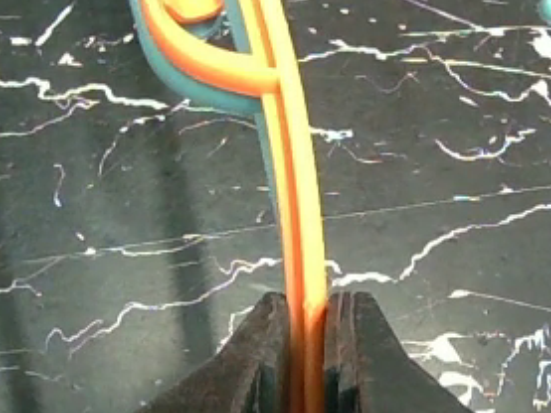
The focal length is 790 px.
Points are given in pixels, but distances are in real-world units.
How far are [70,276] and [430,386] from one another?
0.160 metres

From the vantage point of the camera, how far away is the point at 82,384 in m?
0.226

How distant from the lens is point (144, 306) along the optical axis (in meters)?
0.235

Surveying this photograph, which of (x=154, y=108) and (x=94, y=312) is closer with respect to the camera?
(x=94, y=312)

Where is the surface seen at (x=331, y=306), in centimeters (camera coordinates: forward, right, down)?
(14.2, 1.0, 1.8)

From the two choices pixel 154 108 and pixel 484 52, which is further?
pixel 484 52

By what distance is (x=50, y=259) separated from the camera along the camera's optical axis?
234 mm

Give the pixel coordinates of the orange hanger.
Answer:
(283, 132)

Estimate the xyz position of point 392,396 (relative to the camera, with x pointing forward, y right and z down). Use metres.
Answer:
(0.090, 0.014, 0.022)

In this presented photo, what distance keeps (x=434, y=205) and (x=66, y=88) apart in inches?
4.88

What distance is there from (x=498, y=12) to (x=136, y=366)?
0.599 feet

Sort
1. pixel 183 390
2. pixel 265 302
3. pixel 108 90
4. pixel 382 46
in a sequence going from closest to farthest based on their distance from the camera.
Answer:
pixel 183 390
pixel 265 302
pixel 108 90
pixel 382 46

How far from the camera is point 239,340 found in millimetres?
113

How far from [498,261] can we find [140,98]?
5.11 inches

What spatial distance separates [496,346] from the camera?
253 millimetres

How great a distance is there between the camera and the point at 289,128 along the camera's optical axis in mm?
144

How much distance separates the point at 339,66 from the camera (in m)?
0.270

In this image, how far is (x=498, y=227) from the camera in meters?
0.265
